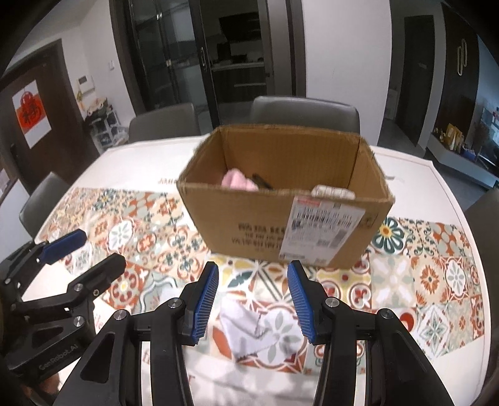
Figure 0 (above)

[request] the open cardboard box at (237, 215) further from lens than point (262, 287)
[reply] no
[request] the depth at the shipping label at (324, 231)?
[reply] 7.9 inches
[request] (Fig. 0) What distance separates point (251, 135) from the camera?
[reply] 11.1 inches
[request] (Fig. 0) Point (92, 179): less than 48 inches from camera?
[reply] yes
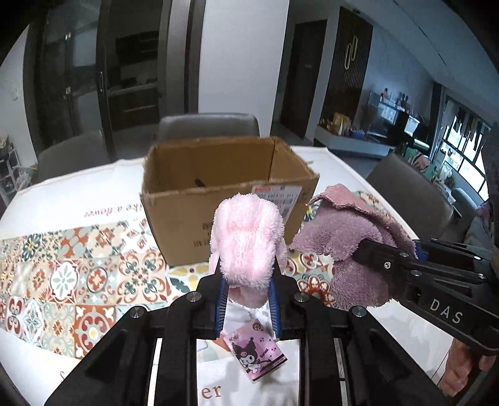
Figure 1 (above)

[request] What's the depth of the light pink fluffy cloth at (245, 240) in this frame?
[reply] 3.9 inches
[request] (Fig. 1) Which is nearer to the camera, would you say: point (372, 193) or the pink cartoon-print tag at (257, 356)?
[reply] the pink cartoon-print tag at (257, 356)
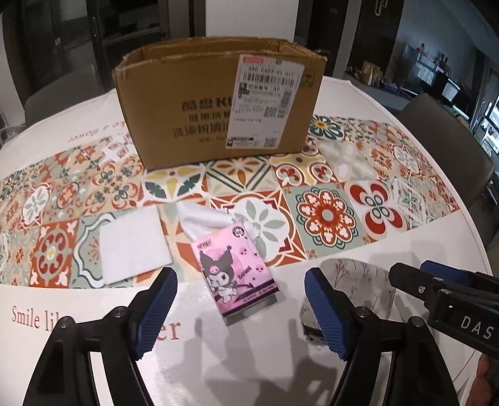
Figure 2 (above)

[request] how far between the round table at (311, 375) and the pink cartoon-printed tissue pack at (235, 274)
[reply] 4.8 inches
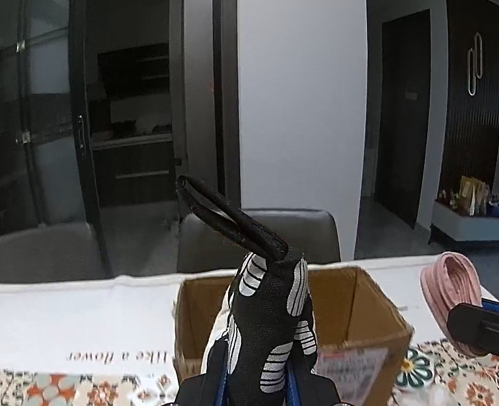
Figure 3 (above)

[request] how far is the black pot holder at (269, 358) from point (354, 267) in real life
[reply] 13.8 inches
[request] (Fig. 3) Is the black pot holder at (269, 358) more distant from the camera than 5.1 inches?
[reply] no
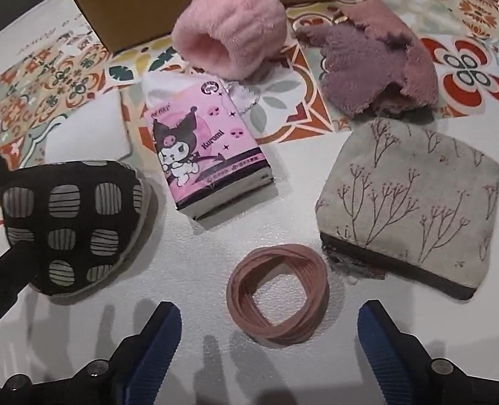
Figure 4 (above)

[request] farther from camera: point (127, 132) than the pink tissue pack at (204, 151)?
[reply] yes
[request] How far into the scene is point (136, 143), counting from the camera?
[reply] 8.2 inches
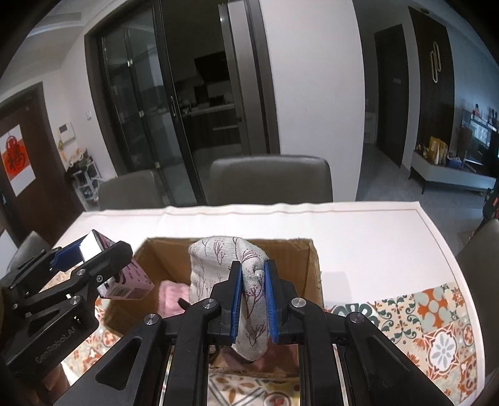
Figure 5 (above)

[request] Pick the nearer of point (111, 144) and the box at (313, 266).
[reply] the box at (313, 266)
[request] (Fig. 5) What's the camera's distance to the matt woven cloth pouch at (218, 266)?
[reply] 5.0 inches
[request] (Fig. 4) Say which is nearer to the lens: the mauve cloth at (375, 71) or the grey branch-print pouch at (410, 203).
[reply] the grey branch-print pouch
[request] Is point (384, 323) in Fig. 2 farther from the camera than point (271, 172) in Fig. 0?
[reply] no
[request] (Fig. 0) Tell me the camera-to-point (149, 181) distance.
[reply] 18.8 inches
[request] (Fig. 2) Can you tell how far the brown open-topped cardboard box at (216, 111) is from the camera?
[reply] 8.5 inches
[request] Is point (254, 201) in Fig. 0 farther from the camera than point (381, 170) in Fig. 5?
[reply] no
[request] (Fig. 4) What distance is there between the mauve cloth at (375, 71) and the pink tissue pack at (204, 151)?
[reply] 4.5 inches
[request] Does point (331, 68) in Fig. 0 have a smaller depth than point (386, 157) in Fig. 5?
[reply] yes
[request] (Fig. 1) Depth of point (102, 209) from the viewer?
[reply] 14.4 inches
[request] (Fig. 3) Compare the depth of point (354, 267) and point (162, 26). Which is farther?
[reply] point (162, 26)
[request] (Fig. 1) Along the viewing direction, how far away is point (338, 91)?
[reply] 80.2 inches
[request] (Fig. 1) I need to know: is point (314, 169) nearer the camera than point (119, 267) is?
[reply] no
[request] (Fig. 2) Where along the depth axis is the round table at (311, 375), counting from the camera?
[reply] 5.2 inches
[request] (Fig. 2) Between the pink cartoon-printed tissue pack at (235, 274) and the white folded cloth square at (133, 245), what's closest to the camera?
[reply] the pink cartoon-printed tissue pack
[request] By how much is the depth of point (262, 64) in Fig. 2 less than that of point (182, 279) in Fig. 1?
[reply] 3.8 inches
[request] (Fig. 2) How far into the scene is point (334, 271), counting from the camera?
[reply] 6.7 inches
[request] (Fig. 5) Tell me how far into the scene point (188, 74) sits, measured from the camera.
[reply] 102.7 inches
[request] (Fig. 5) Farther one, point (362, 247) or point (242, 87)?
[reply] point (242, 87)
